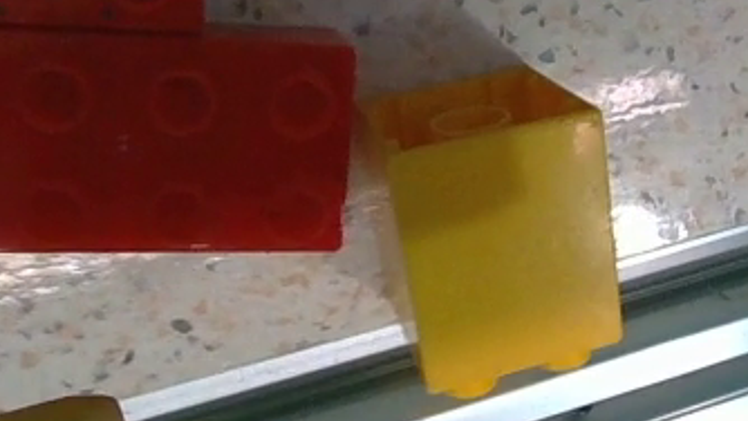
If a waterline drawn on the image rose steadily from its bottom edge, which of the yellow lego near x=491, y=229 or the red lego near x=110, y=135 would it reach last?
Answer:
the red lego
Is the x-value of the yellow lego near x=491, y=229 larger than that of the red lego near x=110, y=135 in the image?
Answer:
yes
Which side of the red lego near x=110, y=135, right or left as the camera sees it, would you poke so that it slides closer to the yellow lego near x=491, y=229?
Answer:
left
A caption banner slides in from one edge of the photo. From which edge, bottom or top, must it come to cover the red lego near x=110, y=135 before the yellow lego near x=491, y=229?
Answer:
top
